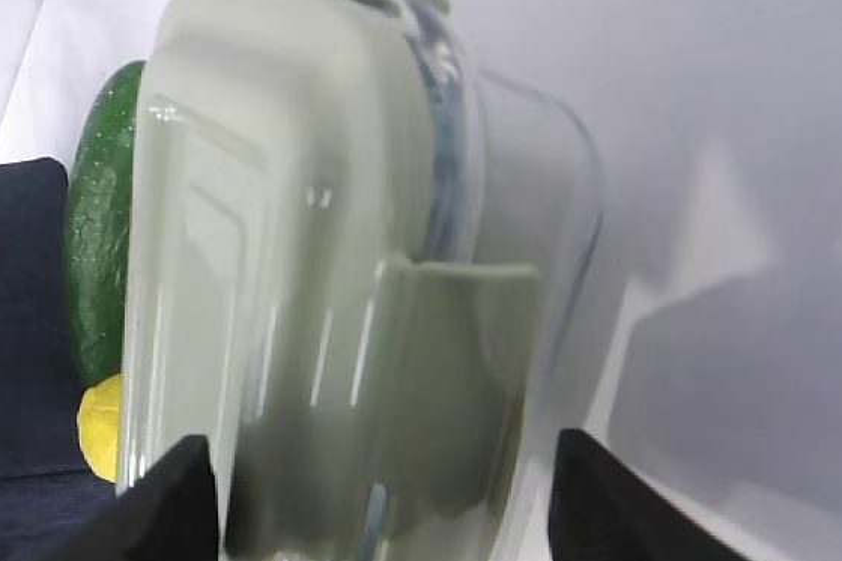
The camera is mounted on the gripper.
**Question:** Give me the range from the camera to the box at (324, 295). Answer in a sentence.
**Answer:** The distance between the lens and the box at (324, 295) is 9.5 cm.

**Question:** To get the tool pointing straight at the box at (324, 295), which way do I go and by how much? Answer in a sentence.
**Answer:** To point right at the box at (324, 295), I need to shift 0.7 cm left and 3.8 cm up.

